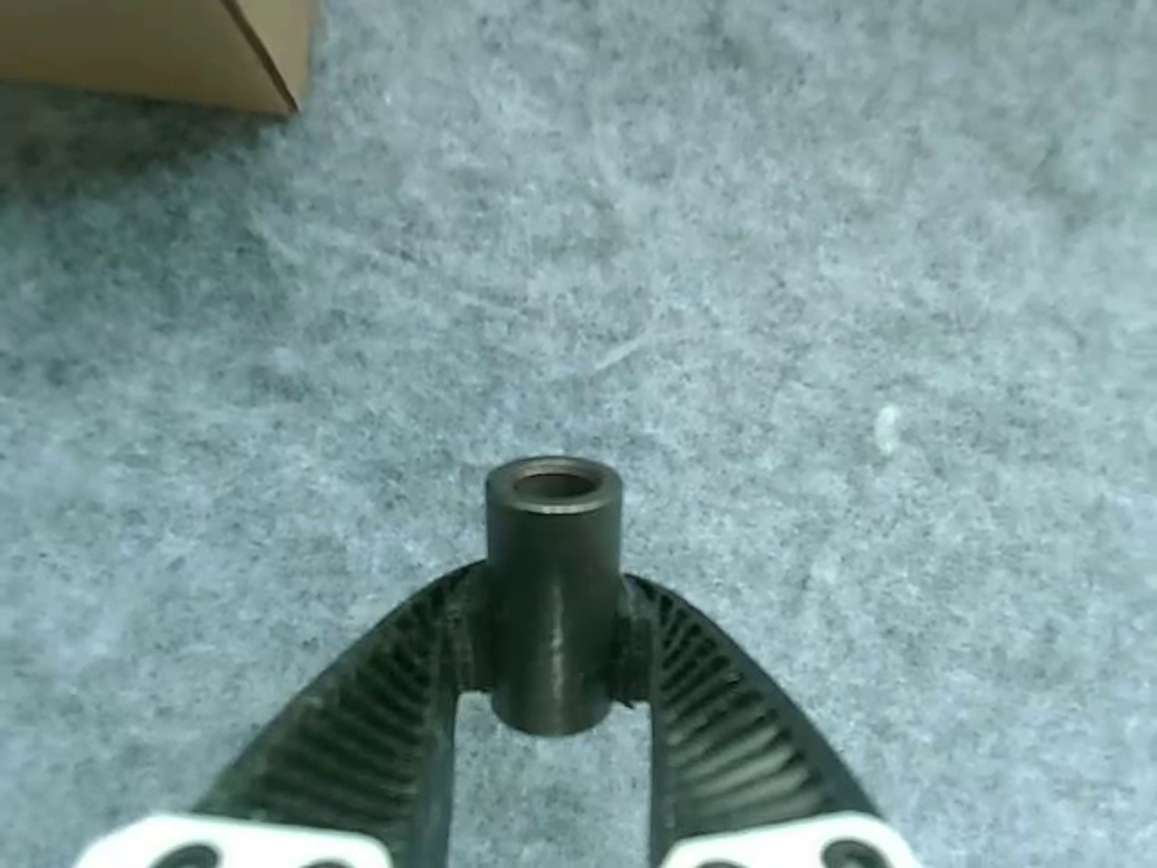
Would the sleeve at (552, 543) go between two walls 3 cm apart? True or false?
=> True
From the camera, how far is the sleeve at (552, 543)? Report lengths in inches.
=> It's about 4.1 in away.
